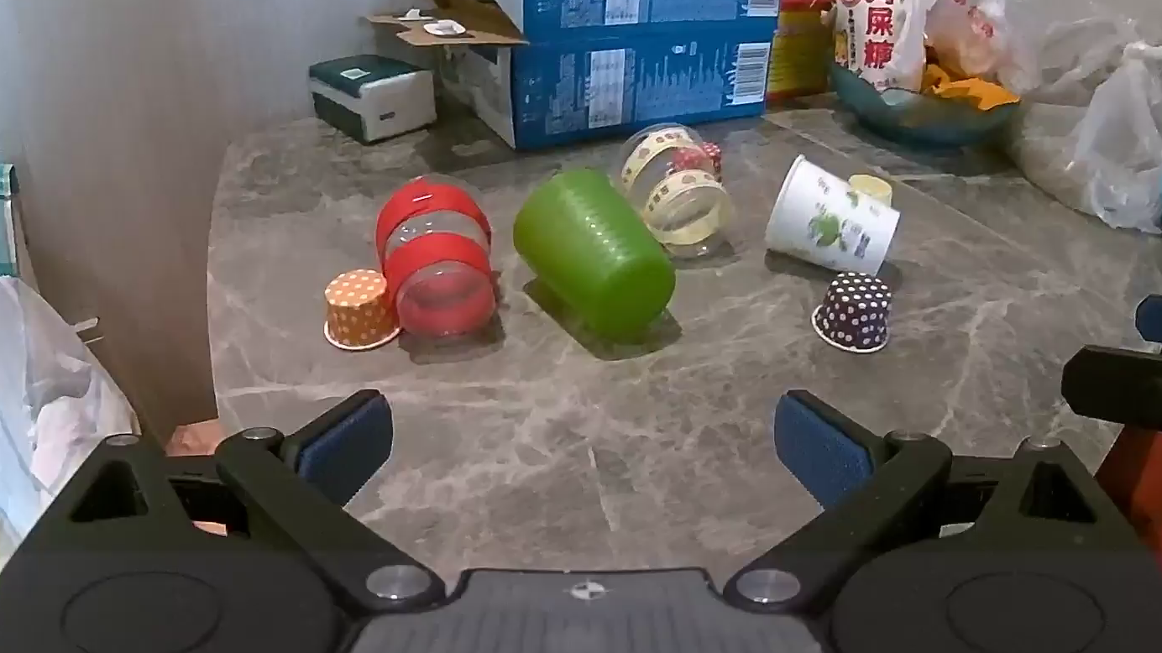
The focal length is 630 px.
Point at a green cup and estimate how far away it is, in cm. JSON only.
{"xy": [583, 239], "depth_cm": 32.3}
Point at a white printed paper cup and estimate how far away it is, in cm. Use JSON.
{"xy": [822, 221], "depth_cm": 37.8}
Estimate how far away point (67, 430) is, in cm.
44.4
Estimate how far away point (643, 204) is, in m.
0.39
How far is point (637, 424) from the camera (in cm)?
28.5
